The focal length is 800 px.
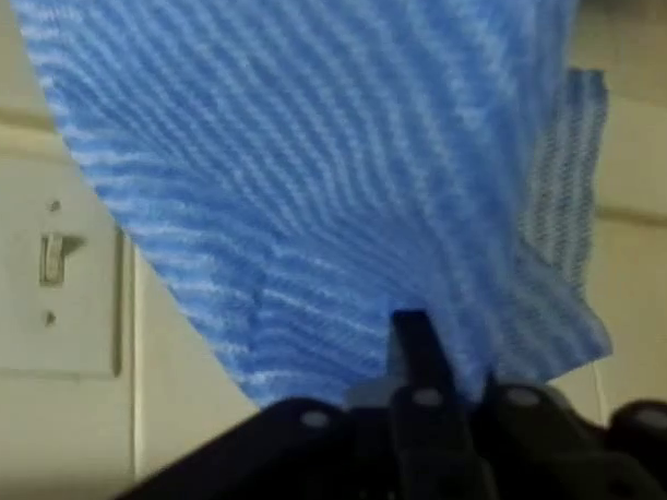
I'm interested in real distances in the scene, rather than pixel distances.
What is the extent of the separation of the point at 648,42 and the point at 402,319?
0.662 metres

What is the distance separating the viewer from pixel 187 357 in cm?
41.4

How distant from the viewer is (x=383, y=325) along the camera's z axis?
0.170 metres

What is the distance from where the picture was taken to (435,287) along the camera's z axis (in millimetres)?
164

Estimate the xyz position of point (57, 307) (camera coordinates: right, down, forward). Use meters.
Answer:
(-0.137, 0.028, 0.387)

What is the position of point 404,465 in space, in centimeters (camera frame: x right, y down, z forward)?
(0.9, 2.7, 10.2)

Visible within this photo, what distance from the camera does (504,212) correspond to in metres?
0.162

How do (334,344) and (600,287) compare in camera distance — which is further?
(600,287)

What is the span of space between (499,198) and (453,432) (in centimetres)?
6.2

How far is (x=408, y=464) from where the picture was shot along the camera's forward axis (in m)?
0.102

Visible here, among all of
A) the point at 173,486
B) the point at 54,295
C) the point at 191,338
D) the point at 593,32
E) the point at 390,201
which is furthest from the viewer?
the point at 593,32

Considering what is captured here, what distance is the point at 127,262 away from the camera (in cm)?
41.3

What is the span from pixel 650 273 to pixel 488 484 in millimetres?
572

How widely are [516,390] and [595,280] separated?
1.612 feet

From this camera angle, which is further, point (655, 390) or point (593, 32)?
point (593, 32)

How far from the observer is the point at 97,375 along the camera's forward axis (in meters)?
0.387

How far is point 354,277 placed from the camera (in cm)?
17.5

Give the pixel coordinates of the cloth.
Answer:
(316, 131)
